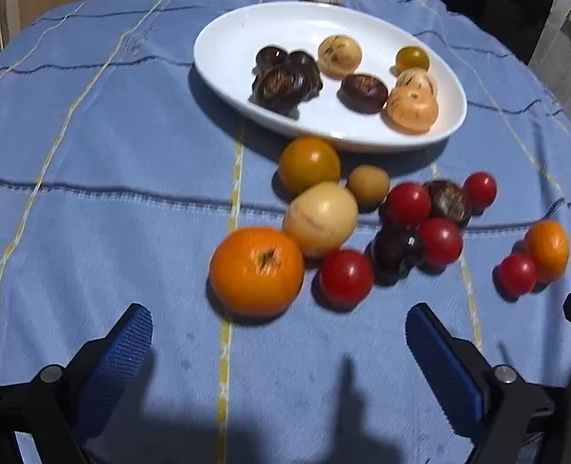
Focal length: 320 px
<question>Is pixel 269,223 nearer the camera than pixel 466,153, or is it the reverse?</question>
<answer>pixel 269,223</answer>
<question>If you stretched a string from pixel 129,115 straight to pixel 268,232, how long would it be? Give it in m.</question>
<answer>0.172 m</answer>
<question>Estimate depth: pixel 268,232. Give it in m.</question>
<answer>0.150 m</answer>
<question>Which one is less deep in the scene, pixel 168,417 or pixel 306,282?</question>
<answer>pixel 168,417</answer>
